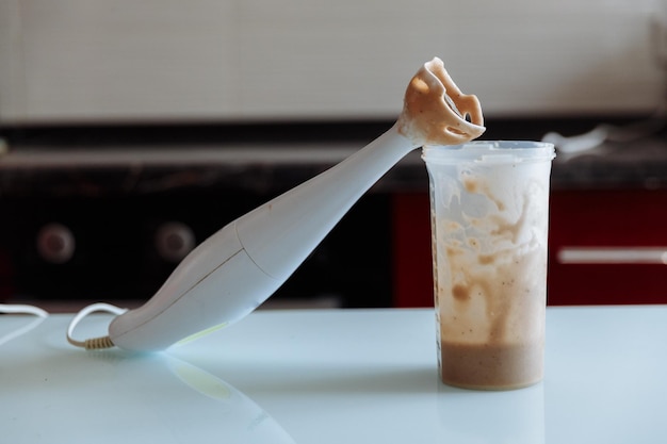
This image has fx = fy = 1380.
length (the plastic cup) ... 16.6 cm
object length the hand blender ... 31.6 cm
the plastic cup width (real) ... 7.6 cm
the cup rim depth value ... 92.2 cm
